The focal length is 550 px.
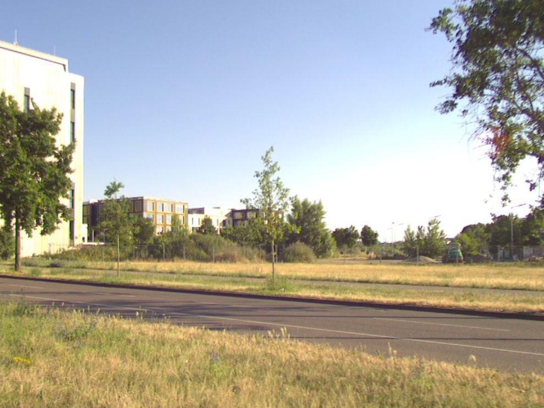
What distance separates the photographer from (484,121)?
1846 cm

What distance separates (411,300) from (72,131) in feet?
203

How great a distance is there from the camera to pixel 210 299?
1887 centimetres

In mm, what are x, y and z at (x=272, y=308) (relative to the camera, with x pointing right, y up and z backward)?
(-16, -2927, -15779)

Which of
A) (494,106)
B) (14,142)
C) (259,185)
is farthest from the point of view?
(14,142)

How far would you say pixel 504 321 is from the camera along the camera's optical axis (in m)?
13.6

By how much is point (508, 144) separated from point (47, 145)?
2647 cm

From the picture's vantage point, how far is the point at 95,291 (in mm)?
22342

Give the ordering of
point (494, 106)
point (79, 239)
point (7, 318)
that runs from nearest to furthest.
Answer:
point (7, 318) < point (494, 106) < point (79, 239)

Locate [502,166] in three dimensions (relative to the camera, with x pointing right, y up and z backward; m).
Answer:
(7.75, 1.19, -19.66)

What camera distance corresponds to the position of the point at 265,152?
69.3ft

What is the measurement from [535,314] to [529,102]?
590 cm

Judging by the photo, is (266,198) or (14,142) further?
(14,142)

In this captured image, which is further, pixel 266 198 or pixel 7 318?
pixel 266 198

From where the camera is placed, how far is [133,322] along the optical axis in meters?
11.1

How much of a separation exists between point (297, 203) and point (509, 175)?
7.22 meters

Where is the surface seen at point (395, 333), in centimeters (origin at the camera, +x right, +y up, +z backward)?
(228, -237, -1044)

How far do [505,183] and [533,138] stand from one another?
1743mm

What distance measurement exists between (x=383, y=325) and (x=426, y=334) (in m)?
1.41

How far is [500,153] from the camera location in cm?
1699

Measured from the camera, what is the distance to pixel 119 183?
26465 mm

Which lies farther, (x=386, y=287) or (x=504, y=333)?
(x=386, y=287)

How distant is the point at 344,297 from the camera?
18701mm
